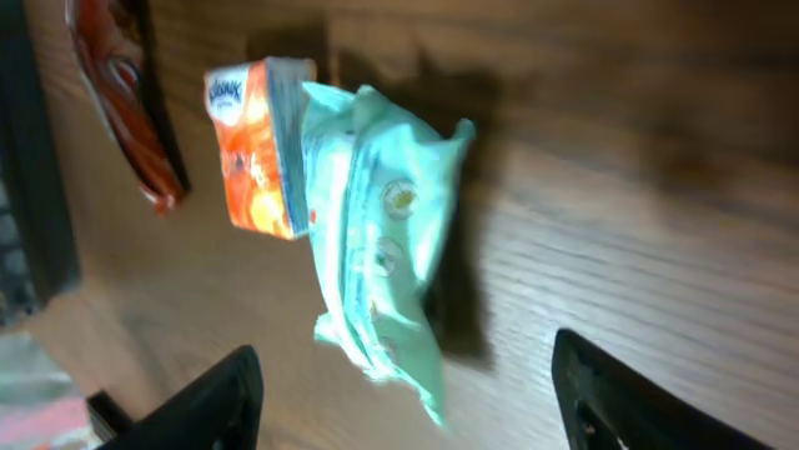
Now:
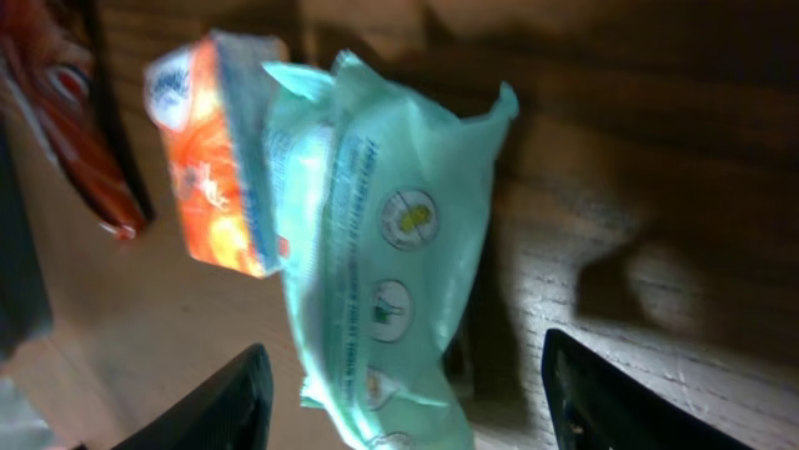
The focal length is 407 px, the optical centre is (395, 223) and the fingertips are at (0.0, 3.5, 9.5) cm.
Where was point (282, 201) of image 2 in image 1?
[312, 184]
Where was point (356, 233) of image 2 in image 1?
[366, 207]
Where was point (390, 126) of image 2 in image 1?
[392, 138]
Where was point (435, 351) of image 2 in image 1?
[415, 287]
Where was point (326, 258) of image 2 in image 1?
[345, 223]
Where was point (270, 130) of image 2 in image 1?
[302, 131]
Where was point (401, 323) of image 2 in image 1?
[393, 265]
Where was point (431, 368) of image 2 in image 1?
[412, 299]
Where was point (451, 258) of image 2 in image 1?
[428, 226]
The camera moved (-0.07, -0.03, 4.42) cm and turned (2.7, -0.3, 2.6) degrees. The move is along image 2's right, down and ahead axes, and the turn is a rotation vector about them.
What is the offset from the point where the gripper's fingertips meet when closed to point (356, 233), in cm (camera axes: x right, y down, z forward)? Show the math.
Match in image 1: (366, 207)
Lens distortion: small
With the camera's turn undone = (366, 207) rotated by (-2.7, 0.3, -2.6) degrees = (368, 227)
Disparity in x = 368 - 356 = 12 px
Pixels from centre = 368 - 395 = -27 px
Depth = (focal length * move right - pixels from centre * move ahead) / disparity = (407 * (-0.07) - (-27) * 4.42) / 12 = (-28.49 - (-119.34)) / 12 = 90.85 / 12 = 7.6 cm
Right of the camera = (x - centre x) * depth / focal length = (356 - 395) * 7.6 / 407 = -0.7 cm
Down from the camera = (y - centre y) * depth / focal length = (233 - 223) * 7.6 / 407 = 0.2 cm
From the fingertips = (right, down, depth) - fingertips = (-0.7, 0.2, 7.6) - (0.0, 3.5, 9.5) = (-0.7, -3.3, -1.9) cm
Between the fingers? no
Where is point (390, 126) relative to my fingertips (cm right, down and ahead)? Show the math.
Match in image 1: (392, 138)
Lens distortion: small
With the camera's turn undone = (392, 138) rotated by (-2.7, 0.3, -2.6) degrees = (391, 158)
Disparity in y = 158 - 126 = 32 px
Pixels from centre = 158 - 223 = -65 px
Depth = (focal length * move down - pixels from centre * move ahead) / disparity = (407 * (-0.03) - (-65) * 4.42) / 32 = (-12.21 - (-287.3)) / 32 = 275.09 / 32 = 8.6 cm
Right of the camera = (x - centre x) * depth / focal length = (390 - 395) * 8.6 / 407 = -0.1 cm
Down from the camera = (y - centre y) * depth / focal length = (126 - 223) * 8.6 / 407 = -2.0 cm
From the fingertips = (right, down, depth) - fingertips = (-0.1, -2.0, 8.6) - (0.0, 3.5, 9.5) = (-0.1, -5.5, -0.9) cm
Between the fingers? no
